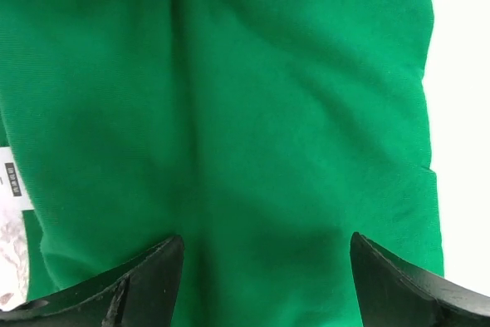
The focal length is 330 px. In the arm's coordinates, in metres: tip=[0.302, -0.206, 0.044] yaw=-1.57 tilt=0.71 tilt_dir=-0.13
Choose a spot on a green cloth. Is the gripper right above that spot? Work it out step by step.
Green cloth: at (256, 129)
Going straight down, the gripper lands at: (263, 237)
Gap right in the image ≈ -0.003 m
Gap up in the image ≈ 0.051 m
Image right, in the arm's axes = (cos(yaw), sin(yaw)) = (cos(-1.57), sin(-1.57)) = (0.001, -1.000)
Image up, in the arm's axes = (-sin(yaw), cos(yaw)) = (1.000, 0.001)
Move = gap right * image right + gap up * image up = -0.003 * (0.001, -1.000) + 0.051 * (1.000, 0.001) = (0.051, 0.003) m
New position = tip + move = (0.302, -0.206) + (0.051, 0.003) = (0.353, -0.203) m
Length of the move = sqrt(0.051^2 + 0.003^2) = 0.051 m
Lined up (within 0.02 m)? 0.051 >= 0.02, so no
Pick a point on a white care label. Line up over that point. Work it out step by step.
White care label: at (13, 197)
Going straight down, the gripper lands at: (263, 237)
Gap right in the image ≈ -0.124 m
Gap up in the image ≈ 0.019 m
Image right, in the arm's axes = (cos(yaw), sin(yaw)) = (cos(-1.57), sin(-1.57)) = (0.001, -1.000)
Image up, in the arm's axes = (-sin(yaw), cos(yaw)) = (1.000, 0.001)
Move = gap right * image right + gap up * image up = -0.124 * (0.001, -1.000) + 0.019 * (1.000, 0.001) = (0.019, 0.124) m
New position = tip + move = (0.302, -0.206) + (0.019, 0.124) = (0.321, -0.082) m
Length of the move = sqrt(0.019^2 + 0.124^2) = 0.125 m
Lined up to begin with (within 0.02 m)? 0.125 >= 0.02, so no
